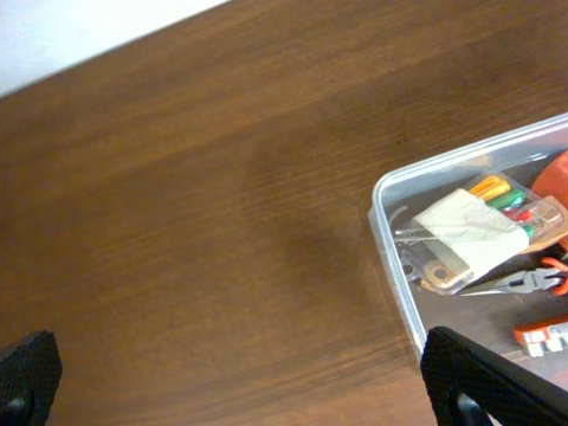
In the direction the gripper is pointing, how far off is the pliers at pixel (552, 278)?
19.8 cm

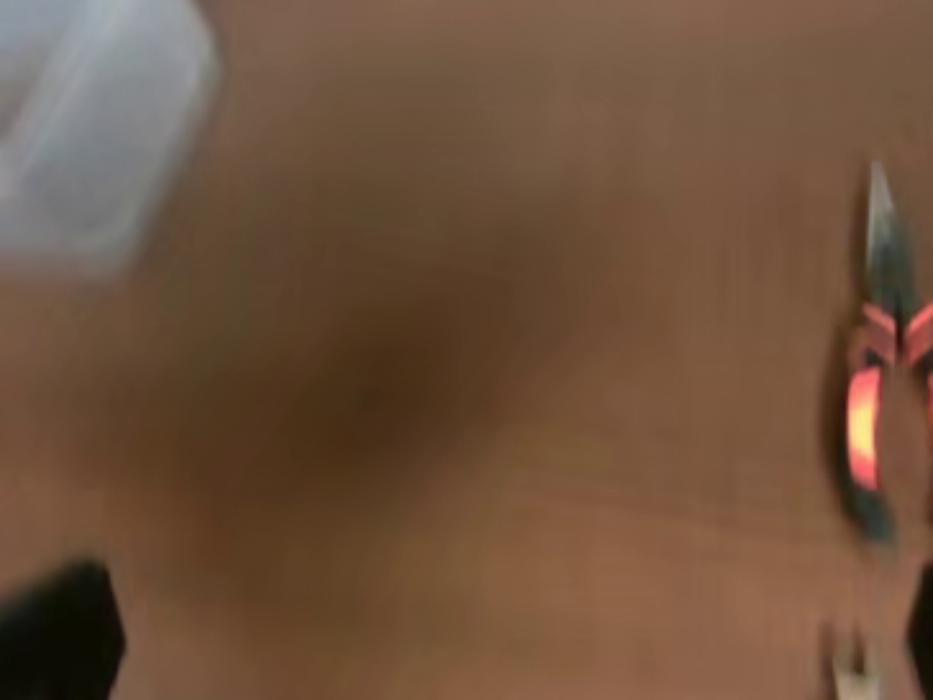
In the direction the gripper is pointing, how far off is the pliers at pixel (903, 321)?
22.5 cm

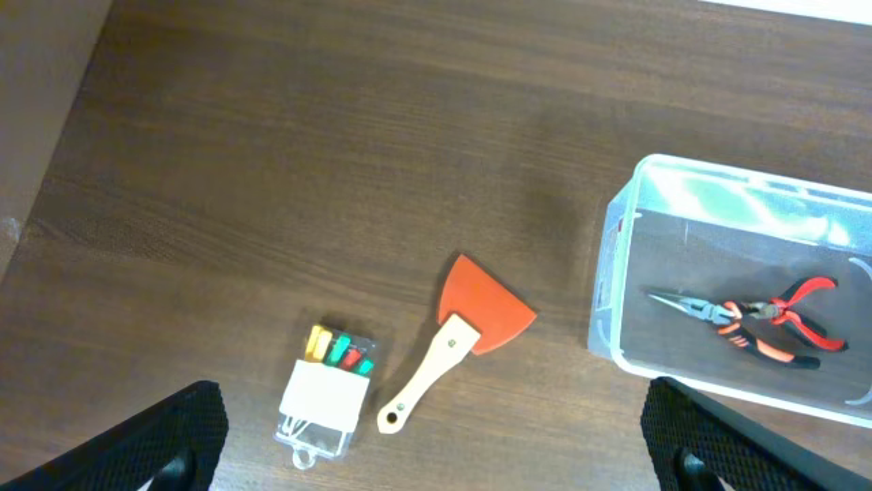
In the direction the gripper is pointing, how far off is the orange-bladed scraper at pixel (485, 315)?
29.2 cm

